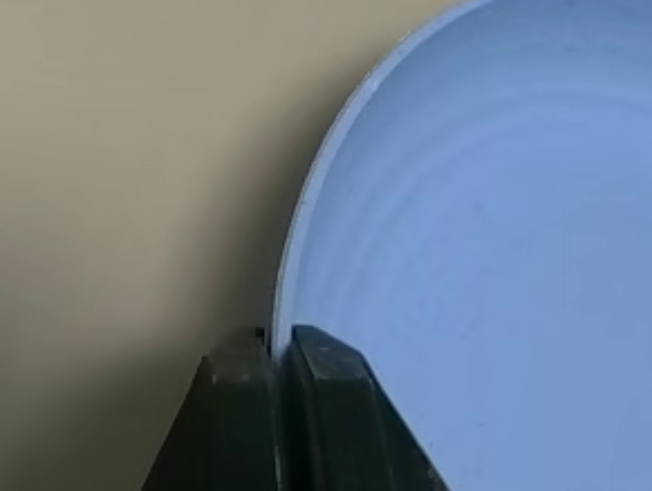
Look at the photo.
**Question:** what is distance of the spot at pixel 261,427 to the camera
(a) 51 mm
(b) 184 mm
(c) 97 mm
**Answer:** c

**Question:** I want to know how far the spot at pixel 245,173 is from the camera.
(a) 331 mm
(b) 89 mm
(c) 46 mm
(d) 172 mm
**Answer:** d

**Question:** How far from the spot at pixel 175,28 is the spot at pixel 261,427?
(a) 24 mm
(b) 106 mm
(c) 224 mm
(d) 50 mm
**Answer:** b

